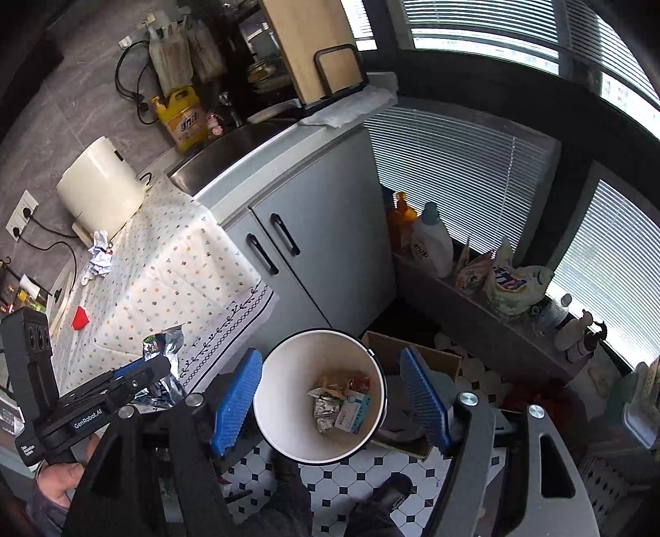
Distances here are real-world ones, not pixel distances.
Query: How far off is point (256, 450) from point (279, 208)?
Result: 108.7 cm.
Query: Which one is closer to the lens, point (465, 210) or point (430, 329), in this image?
Result: Point (465, 210).
Query: how far point (430, 329) from point (309, 396)
Result: 68.4 cm.
Query: Point (279, 208) — depth?
Result: 47.5 cm.
Query: Could you estimate how far point (117, 326) is from the camera?
Result: 32.1 cm.
Query: Depth-wise, point (256, 450) or point (309, 396): which comes first?
Result: Point (309, 396).
Query: How long would a straight line from point (117, 326) to point (284, 362) be?
Result: 33.2 cm.
